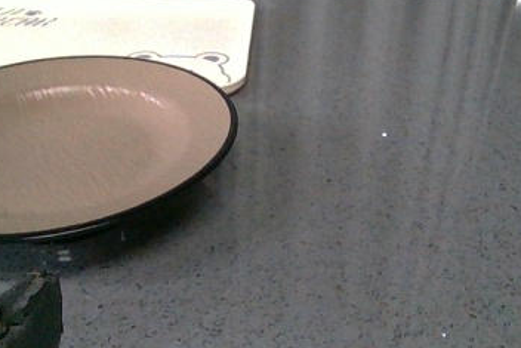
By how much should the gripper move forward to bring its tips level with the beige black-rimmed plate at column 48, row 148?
about 10.4 inches
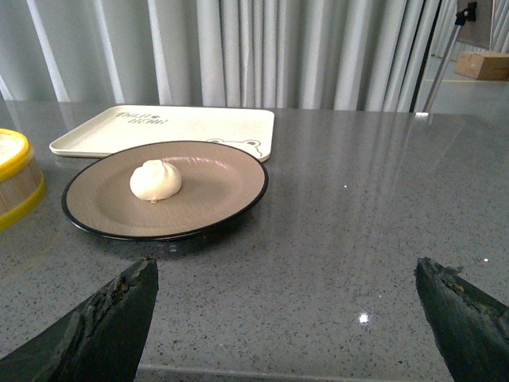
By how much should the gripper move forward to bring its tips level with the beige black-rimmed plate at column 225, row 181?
about 11.1 inches
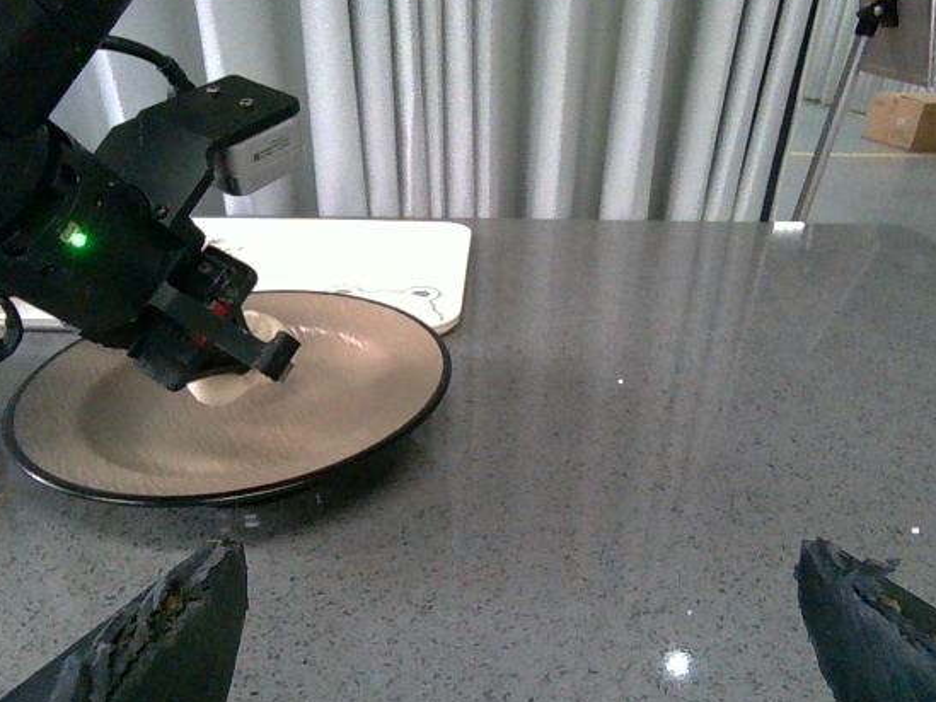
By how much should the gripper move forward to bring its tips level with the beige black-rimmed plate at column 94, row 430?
about 8.3 inches
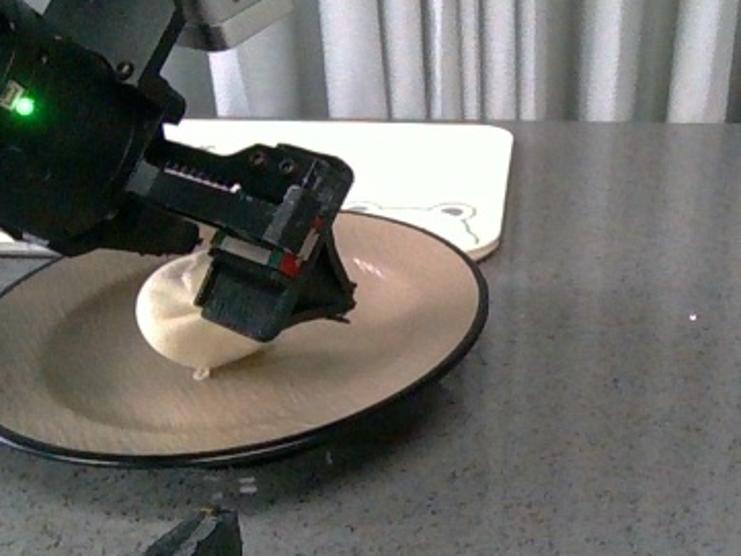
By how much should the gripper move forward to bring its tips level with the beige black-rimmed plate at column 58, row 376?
about 8.3 inches
